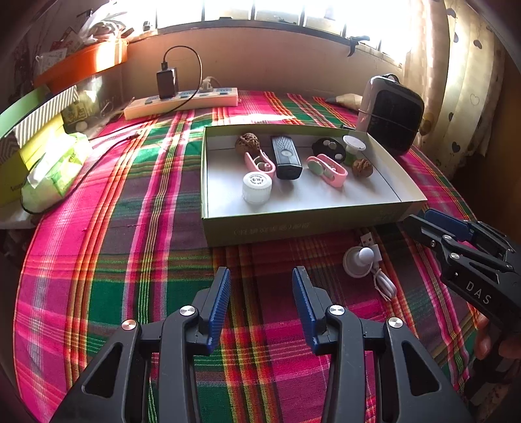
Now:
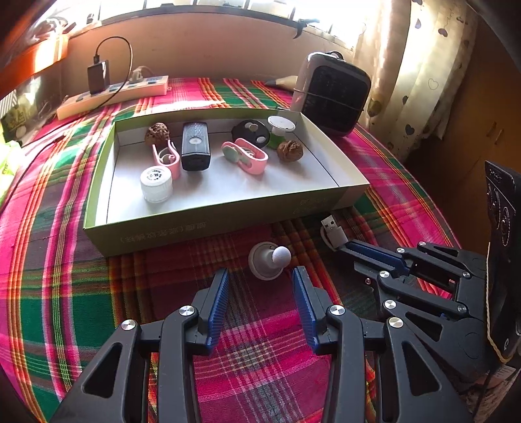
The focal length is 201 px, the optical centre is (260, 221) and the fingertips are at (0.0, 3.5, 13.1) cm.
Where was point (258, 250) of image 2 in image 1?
[352, 250]
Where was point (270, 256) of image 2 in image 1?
[360, 254]
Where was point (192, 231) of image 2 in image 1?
[297, 229]
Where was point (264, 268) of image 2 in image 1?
[354, 267]
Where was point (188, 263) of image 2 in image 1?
[289, 257]
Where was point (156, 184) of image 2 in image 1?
[261, 188]
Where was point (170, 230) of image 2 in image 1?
[279, 226]
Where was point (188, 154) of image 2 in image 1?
[283, 164]
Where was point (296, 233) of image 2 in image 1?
[373, 239]
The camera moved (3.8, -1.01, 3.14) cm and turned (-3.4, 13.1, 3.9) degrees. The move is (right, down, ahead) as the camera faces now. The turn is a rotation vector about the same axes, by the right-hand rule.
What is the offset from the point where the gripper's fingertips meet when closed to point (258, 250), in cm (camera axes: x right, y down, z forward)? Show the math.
In image 1: (352, 250)
Lens distortion: too large to triangulate
Estimated depth: about 13.0 cm
Right of the camera = (x - centre x) * depth / focal length = (258 - 260) * 13.0 / 201 = -0.1 cm
Down from the camera = (y - centre y) * depth / focal length = (250 - 221) * 13.0 / 201 = 1.9 cm
From the fingertips = (right, down, depth) - fingertips = (-0.1, 1.9, 13.0) - (0.0, 3.5, 13.1) = (-0.1, -1.6, -0.1) cm
Between the fingers? maybe
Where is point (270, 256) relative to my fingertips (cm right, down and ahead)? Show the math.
In image 1: (360, 254)
Lens distortion: too large to triangulate
Estimated depth: about 12.6 cm
Right of the camera = (x - centre x) * depth / focal length = (270 - 260) * 12.6 / 201 = 0.6 cm
Down from the camera = (y - centre y) * depth / focal length = (256 - 221) * 12.6 / 201 = 2.2 cm
From the fingertips = (right, down, depth) - fingertips = (0.6, 2.2, 12.6) - (0.0, 3.5, 13.1) = (0.6, -1.3, -0.5) cm
Between the fingers? maybe
